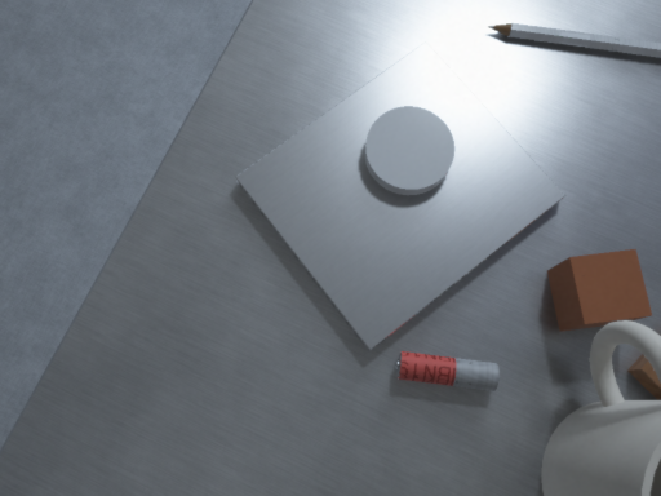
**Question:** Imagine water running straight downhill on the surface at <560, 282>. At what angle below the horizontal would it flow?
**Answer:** 90°

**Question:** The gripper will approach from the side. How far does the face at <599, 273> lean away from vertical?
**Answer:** 90°

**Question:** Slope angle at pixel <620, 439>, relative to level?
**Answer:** 90°

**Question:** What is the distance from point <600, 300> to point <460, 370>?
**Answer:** 7.6 cm

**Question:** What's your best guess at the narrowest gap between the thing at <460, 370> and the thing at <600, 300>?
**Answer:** 4.1 cm

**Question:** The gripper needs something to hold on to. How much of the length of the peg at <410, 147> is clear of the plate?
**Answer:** 1.0 cm

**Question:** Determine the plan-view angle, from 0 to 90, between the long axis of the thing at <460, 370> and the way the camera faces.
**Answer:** 84°

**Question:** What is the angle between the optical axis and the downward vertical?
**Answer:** 14°

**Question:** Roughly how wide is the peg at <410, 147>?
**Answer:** 4.8 cm

